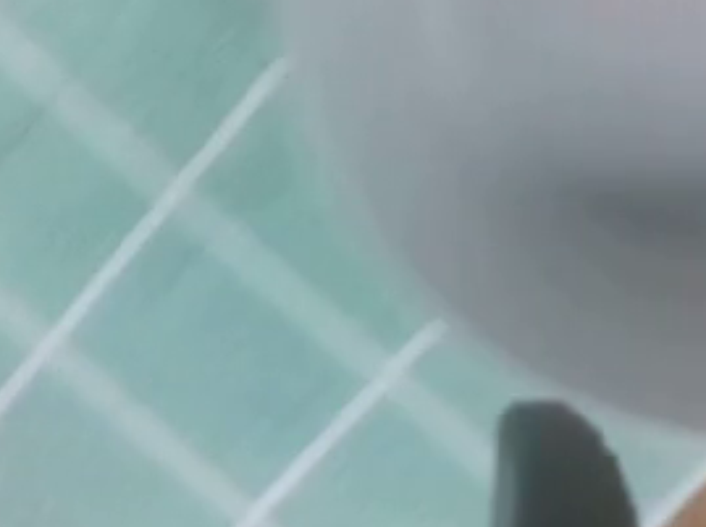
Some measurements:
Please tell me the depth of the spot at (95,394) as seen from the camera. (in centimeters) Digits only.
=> 28.8
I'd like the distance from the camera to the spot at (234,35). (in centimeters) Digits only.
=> 26.7
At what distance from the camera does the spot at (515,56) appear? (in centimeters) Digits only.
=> 25.2
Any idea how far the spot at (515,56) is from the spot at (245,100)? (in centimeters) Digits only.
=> 4.8
